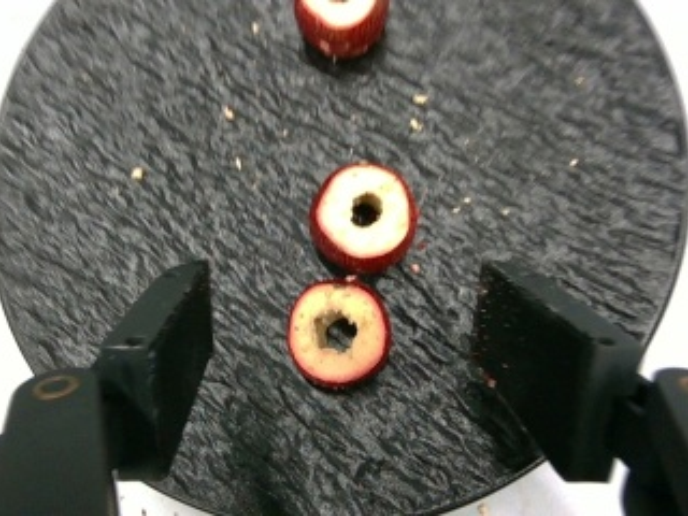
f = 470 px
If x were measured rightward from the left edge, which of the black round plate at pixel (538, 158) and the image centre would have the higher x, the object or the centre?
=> the object
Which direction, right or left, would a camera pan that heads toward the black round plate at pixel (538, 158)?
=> right
